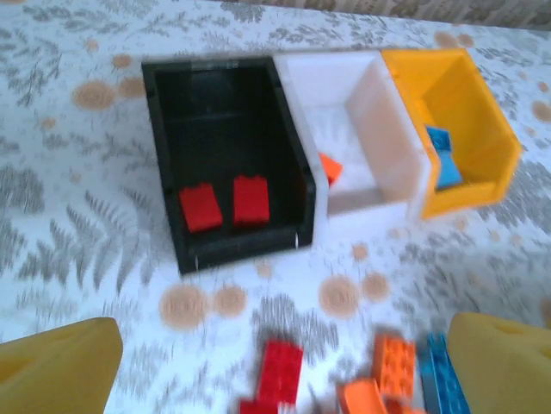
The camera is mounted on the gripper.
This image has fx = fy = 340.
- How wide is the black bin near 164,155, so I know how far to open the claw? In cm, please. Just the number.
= 12.0
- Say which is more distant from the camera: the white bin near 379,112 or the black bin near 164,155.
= white bin
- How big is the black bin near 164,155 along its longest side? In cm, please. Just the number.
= 18.1
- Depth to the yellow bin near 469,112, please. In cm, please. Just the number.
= 39.0
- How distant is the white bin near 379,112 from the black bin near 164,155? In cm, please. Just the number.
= 22.8
